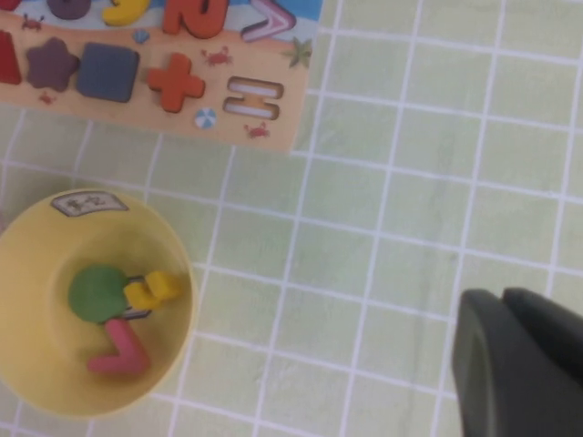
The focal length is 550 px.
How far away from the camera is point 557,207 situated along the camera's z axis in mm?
307

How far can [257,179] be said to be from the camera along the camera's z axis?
33.4 centimetres

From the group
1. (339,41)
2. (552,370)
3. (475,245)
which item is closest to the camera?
(552,370)

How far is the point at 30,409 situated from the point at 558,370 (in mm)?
330

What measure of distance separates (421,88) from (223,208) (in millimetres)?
138

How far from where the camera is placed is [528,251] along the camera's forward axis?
0.306m

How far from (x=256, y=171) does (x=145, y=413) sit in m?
0.157

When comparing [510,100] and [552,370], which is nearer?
[552,370]

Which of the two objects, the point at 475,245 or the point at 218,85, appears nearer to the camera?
the point at 475,245

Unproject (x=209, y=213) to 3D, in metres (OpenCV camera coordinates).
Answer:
(-0.045, -0.007, 0.335)

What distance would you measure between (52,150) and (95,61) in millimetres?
63

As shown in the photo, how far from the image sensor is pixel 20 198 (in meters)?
0.354

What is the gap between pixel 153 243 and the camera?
1.091 feet

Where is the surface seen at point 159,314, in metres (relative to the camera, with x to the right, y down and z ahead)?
(-0.074, 0.053, 0.326)

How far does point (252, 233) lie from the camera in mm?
330

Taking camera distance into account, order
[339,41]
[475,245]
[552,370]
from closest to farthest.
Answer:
1. [552,370]
2. [475,245]
3. [339,41]

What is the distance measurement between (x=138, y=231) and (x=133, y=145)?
5.7 cm

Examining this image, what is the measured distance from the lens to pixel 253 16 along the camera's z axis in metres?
0.345

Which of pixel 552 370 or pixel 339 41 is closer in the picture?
pixel 552 370

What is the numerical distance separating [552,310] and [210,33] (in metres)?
0.292

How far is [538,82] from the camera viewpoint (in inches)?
12.54

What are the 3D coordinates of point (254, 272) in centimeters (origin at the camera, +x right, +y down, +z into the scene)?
(-1.8, 2.8, 32.6)

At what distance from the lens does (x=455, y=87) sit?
325 mm
